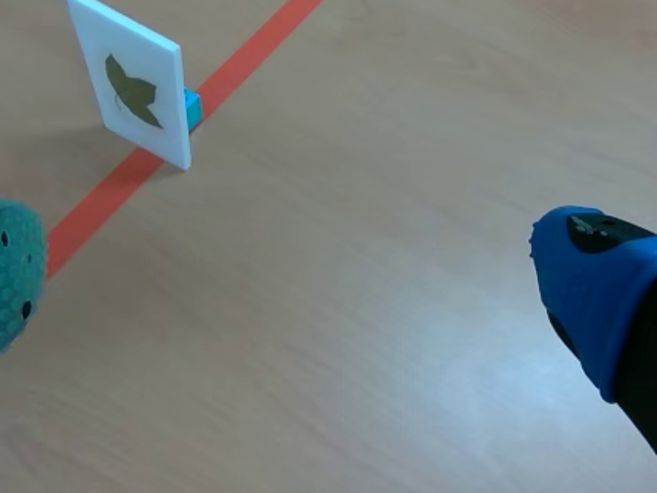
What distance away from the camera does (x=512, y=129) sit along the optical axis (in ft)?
1.26

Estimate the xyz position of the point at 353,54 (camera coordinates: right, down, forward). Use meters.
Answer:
(0.017, -0.133, 0.406)

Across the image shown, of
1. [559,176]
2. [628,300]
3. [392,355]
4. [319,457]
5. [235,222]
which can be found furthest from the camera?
[559,176]

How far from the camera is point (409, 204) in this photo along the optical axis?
351mm

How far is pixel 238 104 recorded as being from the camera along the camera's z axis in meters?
0.38

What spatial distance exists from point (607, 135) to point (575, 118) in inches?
0.92

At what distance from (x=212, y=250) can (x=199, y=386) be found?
0.07 meters

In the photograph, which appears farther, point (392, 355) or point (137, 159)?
point (137, 159)

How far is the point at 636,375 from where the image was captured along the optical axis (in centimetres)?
8.7

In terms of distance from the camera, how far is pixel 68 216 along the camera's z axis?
334 mm

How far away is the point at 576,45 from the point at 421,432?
0.998 ft

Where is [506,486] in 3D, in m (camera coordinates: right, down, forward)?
(0.083, 0.111, 0.281)

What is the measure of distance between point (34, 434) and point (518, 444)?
22.6 centimetres

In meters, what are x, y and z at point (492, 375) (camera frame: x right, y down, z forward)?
(0.083, 0.065, 0.305)

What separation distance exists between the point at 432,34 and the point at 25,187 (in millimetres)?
285

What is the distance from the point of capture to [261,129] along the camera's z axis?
14.62 inches

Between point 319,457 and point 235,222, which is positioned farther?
point 235,222

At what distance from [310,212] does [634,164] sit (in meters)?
0.21

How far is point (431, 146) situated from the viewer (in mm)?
372

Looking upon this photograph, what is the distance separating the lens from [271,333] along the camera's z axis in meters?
0.31

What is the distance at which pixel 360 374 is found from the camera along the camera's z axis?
11.89 inches

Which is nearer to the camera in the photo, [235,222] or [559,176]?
[235,222]

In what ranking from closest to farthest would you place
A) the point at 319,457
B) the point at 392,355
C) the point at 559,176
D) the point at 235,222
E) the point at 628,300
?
the point at 628,300
the point at 319,457
the point at 392,355
the point at 235,222
the point at 559,176
